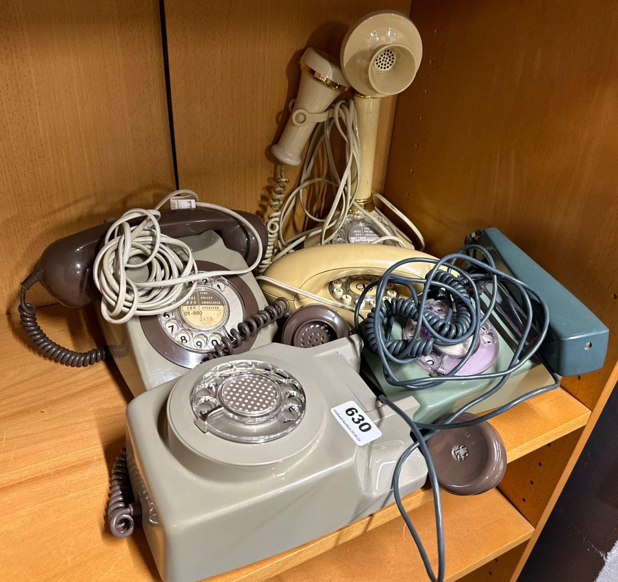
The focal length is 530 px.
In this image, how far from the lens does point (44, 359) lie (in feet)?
2.28

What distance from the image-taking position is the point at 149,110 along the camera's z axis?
2.34ft

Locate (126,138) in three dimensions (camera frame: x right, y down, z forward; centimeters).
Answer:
(-25, -21, 72)

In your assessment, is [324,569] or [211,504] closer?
[211,504]

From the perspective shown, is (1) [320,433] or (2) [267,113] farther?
(2) [267,113]

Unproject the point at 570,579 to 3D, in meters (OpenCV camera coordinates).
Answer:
(0.45, 0.50, 0.91)

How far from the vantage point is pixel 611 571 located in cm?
85

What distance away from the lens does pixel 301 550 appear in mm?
480

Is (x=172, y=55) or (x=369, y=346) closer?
(x=369, y=346)

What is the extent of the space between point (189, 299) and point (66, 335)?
22 cm

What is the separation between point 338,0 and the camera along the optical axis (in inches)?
28.9

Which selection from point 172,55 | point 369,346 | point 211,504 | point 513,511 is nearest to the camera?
point 211,504

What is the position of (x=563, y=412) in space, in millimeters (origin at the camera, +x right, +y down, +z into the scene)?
(321, 153, 663)

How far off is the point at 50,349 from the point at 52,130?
0.92ft

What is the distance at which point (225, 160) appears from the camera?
0.80 meters

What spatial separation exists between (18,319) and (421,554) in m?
0.63

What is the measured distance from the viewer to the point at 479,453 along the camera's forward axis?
1.81 ft

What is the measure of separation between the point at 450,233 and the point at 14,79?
63cm

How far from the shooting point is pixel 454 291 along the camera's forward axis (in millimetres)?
576

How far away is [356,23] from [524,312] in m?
0.42

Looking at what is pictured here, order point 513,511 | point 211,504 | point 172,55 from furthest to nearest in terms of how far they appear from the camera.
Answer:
point 513,511 → point 172,55 → point 211,504

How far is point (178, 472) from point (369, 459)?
17cm

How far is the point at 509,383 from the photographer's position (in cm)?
60
